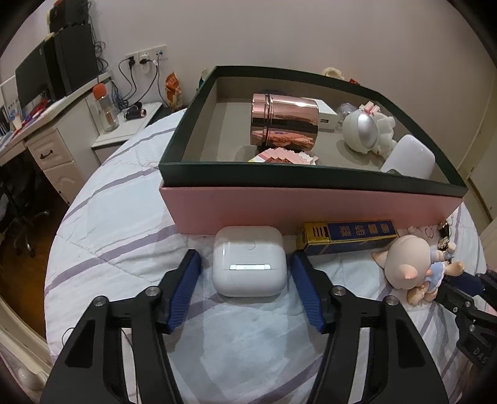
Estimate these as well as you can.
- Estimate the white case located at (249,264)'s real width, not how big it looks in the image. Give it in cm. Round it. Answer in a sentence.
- The width across the white case located at (249,264) works out to 4 cm.
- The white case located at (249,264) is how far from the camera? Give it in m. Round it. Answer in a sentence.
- The distance from the camera to the white case located at (249,264) is 0.10 m.
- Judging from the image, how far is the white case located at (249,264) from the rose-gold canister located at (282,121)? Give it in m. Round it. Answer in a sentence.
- In the real scene, the white case located at (249,264) and the rose-gold canister located at (282,121) are separated by 0.10 m, point to point.
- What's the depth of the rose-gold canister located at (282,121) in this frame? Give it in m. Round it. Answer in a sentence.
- From the lens, the rose-gold canister located at (282,121) is about 0.13 m away.
